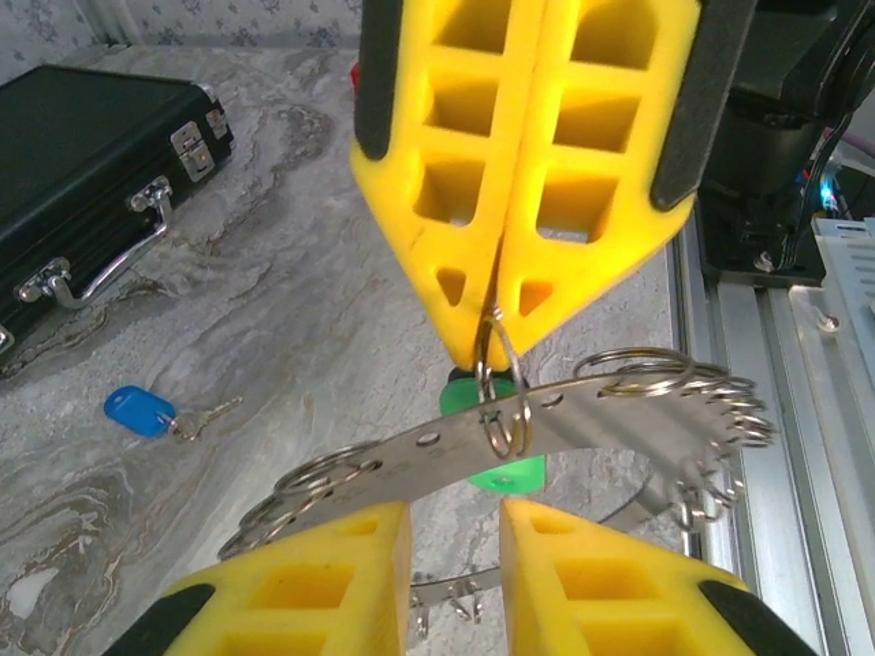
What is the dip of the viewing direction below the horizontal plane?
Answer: ~49 degrees
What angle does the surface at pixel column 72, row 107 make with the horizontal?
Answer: ~1 degree
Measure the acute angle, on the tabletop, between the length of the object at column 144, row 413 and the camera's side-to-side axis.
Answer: ~27 degrees
